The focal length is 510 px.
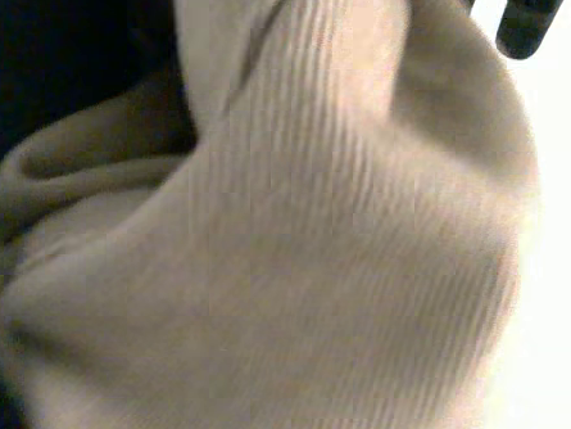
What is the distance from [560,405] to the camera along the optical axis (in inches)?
18.59

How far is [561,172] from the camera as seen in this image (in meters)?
0.509

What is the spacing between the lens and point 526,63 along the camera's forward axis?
53.3 cm

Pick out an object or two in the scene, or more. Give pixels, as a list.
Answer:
- bunched beige ribbed cloth (304,292)

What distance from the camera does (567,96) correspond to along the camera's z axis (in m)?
0.522

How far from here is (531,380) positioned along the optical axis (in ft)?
1.570

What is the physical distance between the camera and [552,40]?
53.5cm

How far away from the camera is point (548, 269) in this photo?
19.48 inches

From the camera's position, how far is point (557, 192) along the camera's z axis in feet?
1.661
